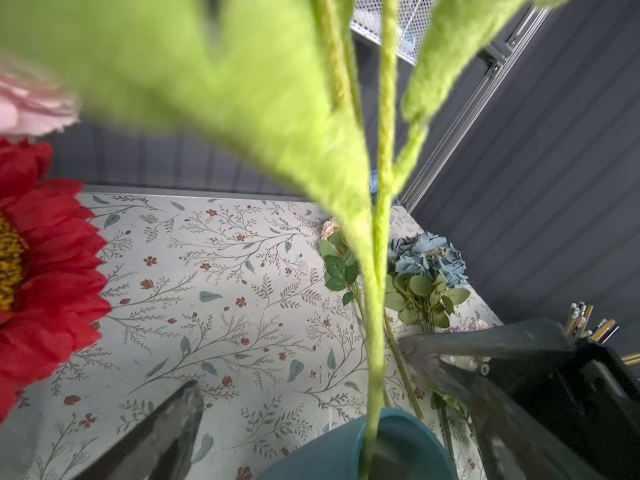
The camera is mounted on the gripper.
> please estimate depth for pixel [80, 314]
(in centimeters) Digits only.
10.8
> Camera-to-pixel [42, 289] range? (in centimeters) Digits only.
10.3
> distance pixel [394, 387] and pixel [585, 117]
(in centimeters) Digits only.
67.0
